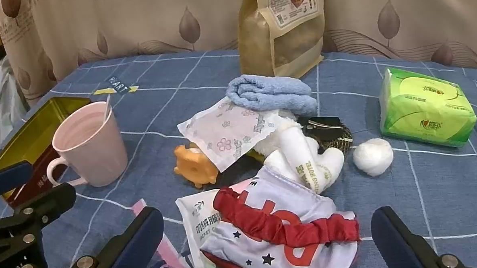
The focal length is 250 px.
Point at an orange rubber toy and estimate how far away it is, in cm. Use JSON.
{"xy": [193, 165], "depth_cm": 24.4}
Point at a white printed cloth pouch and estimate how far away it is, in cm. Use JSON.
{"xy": [285, 242], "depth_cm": 17.4}
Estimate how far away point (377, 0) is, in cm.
41.1
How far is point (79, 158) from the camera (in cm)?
22.8
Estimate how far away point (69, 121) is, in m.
0.263
